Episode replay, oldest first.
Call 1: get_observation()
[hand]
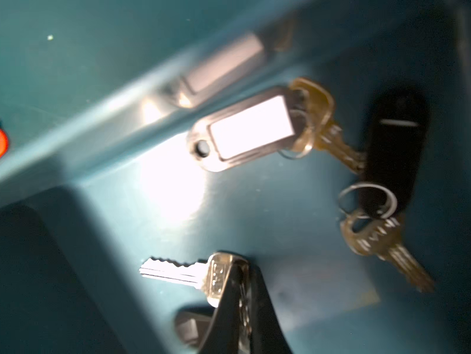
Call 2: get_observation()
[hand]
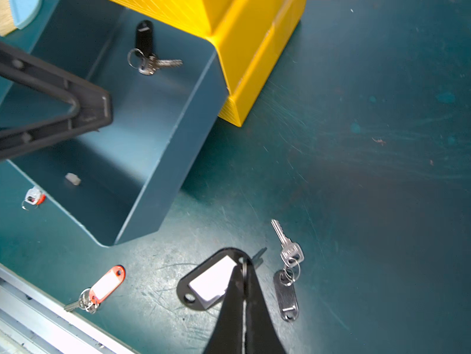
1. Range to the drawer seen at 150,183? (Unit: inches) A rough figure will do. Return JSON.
{"answer_in": 6}
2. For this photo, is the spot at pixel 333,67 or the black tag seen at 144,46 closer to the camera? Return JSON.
{"answer": "black tag seen at 144,46"}
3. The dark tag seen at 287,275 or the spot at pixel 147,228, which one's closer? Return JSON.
{"answer": "spot at pixel 147,228"}
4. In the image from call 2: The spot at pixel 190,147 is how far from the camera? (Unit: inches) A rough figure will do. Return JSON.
{"answer_in": 7}
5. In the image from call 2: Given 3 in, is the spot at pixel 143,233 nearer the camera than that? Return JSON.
{"answer": false}
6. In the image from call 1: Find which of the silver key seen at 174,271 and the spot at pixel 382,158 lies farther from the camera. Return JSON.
{"answer": "silver key seen at 174,271"}
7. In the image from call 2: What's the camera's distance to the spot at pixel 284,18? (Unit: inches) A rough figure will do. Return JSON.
{"answer_in": 9}
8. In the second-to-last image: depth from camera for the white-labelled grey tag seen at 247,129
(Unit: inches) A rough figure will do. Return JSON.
{"answer_in": 3}
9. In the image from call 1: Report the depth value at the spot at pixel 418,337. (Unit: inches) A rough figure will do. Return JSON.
{"answer_in": 4}
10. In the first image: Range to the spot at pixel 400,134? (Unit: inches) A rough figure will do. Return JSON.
{"answer_in": 3}
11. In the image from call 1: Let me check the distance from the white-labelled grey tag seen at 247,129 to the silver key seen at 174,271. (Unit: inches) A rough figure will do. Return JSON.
{"answer_in": 3}
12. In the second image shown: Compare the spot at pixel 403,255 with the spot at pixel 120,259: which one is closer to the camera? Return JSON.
{"answer": "spot at pixel 403,255"}
